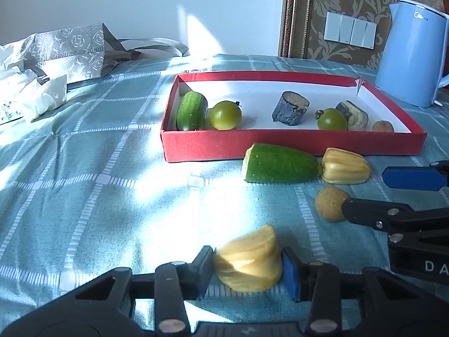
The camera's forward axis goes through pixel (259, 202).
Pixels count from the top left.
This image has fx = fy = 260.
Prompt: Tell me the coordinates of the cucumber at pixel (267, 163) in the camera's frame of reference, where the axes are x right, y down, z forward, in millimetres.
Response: (15, -21, 210)

